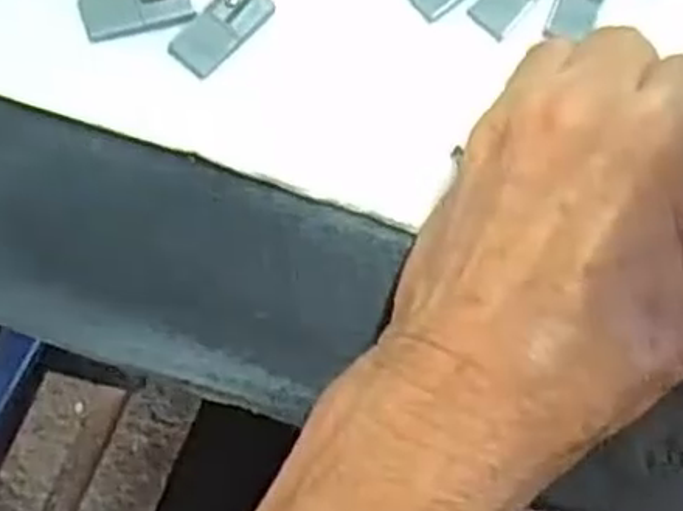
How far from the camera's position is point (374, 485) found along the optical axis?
0.643 feet

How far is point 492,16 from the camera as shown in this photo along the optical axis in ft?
0.885

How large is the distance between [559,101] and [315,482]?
93 millimetres

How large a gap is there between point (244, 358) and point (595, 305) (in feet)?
0.275

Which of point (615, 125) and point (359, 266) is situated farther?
point (359, 266)

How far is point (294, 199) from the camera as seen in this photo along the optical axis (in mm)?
242

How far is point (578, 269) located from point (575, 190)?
16 millimetres

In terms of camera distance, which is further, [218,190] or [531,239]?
[218,190]

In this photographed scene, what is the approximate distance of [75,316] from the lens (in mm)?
231

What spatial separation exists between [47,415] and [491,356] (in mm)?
741

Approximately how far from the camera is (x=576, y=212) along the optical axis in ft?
0.644

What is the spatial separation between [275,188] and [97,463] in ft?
2.118

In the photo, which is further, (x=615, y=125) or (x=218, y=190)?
(x=218, y=190)

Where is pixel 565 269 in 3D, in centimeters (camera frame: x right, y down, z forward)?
(4.4, 0.3, 19.4)

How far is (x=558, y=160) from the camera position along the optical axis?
0.658ft

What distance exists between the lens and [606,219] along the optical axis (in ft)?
0.640

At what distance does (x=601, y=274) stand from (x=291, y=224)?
79 mm

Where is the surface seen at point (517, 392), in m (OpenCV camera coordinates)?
(0.034, 0.026, 0.193)

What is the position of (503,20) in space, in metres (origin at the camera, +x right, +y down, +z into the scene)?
(0.044, -0.064, 0.270)

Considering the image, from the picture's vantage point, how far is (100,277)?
0.235 meters

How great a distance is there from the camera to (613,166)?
0.640 feet
